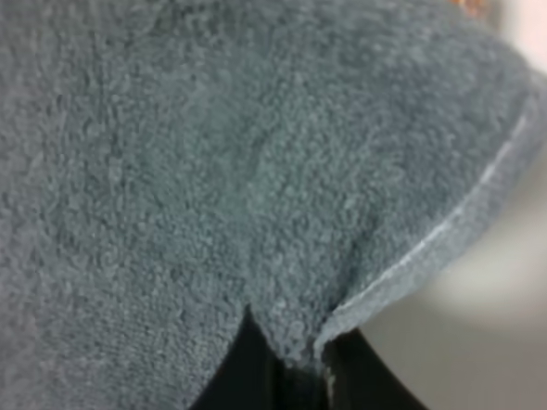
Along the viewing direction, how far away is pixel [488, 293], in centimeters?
about 15.0 centimeters

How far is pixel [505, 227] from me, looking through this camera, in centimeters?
about 14.3 centimeters

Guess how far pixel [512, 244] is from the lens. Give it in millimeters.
about 144 millimeters

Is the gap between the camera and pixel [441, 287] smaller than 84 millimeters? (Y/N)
N

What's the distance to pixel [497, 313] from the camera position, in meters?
about 0.152 meters

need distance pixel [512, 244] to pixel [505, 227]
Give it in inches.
about 0.2 inches

